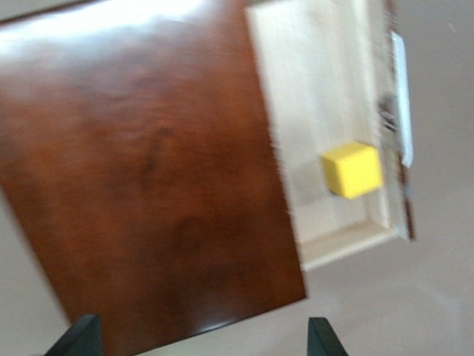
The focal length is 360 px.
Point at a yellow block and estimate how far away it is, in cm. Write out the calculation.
Pixel: (353, 171)
Edges: (326, 179), (379, 161)
Size in the image = √((379 - 326)² + (179 - 161)²) = 56 px
Physical size ≈ 6.9 cm
Depth = focal length · physical size / size in the image = 360 · 6.9 / 56 = 44.4 cm
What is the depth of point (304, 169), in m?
0.48
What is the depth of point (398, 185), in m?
0.42
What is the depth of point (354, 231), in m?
0.52
